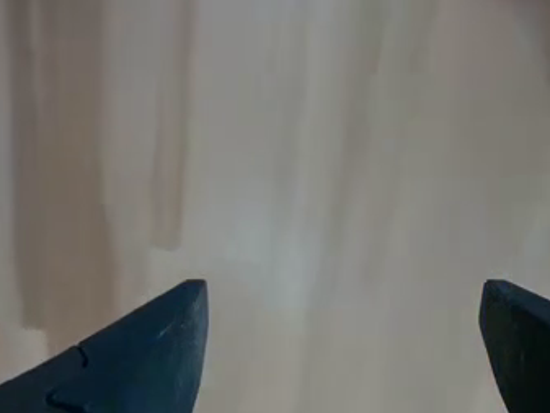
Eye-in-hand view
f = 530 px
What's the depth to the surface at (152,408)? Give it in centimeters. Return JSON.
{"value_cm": 7.7}

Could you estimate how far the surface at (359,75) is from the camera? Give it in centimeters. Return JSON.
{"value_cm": 17.3}

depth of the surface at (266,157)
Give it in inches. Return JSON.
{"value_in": 7.4}

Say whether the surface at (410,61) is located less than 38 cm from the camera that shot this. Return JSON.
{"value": true}

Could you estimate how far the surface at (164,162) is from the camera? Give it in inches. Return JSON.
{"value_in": 7.7}

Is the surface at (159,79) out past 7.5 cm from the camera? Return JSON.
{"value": true}

